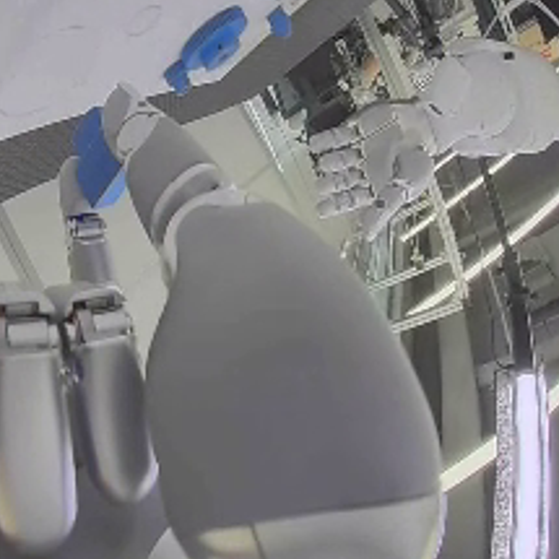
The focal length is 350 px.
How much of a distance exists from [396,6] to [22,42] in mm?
875

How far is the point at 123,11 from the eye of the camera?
0.495 feet

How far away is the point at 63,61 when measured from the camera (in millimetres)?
149

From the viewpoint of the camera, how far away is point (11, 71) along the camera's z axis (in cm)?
12.0

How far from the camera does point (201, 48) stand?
0.247 meters

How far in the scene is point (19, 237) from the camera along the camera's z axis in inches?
32.05

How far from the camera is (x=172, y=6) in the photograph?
182mm

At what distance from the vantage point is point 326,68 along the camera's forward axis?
1929 mm

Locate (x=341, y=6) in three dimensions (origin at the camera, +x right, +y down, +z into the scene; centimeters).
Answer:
(11.9, -34.0, 50.1)

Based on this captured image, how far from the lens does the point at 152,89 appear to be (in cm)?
28.8

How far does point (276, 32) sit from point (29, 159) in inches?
10.30

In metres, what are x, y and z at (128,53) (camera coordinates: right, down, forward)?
(-0.095, -0.123, 0.198)

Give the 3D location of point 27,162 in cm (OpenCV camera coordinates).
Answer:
(-20.2, -7.7, 22.7)

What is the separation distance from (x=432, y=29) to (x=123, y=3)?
33.34 inches

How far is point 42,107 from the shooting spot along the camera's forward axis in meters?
0.174
